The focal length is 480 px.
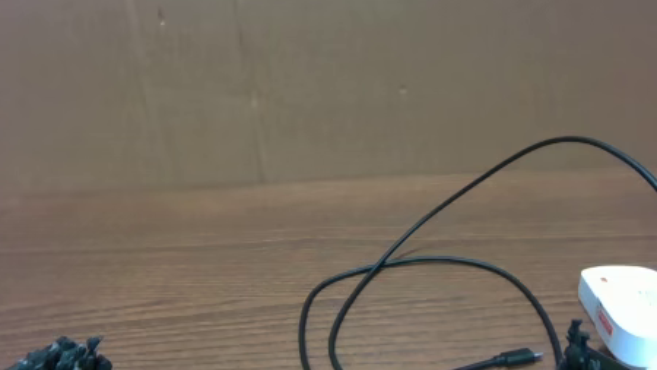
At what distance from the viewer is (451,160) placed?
0.618m

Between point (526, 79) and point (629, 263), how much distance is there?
0.253 meters

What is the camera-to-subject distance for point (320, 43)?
1.906ft

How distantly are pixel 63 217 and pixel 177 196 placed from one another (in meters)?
0.151

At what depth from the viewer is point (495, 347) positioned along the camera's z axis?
1.116 ft

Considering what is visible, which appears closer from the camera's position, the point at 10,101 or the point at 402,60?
the point at 402,60

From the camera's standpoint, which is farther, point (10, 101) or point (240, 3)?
point (10, 101)

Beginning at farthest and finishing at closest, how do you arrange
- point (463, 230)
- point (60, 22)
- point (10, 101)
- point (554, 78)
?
point (10, 101) → point (60, 22) → point (554, 78) → point (463, 230)

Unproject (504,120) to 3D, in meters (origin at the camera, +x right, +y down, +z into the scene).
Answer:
(0.219, -0.080, 0.591)

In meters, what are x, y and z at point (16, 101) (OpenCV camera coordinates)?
(-0.435, -0.116, 0.658)

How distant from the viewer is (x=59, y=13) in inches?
23.68

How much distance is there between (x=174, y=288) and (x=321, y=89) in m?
0.300

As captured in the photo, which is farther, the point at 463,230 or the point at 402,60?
the point at 402,60

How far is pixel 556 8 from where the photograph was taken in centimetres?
53.4

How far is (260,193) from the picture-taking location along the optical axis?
63.2 centimetres

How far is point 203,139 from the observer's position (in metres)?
0.648

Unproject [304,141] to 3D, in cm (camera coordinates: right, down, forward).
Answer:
(-3.2, -5.8, 63.2)

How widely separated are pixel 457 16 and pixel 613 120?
9.10 inches

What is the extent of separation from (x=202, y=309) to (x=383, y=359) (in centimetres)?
17.1

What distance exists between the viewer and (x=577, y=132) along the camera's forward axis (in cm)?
58.6

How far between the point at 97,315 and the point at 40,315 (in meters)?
0.059

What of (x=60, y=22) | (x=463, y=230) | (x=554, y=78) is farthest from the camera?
(x=60, y=22)

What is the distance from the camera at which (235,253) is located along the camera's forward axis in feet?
1.630
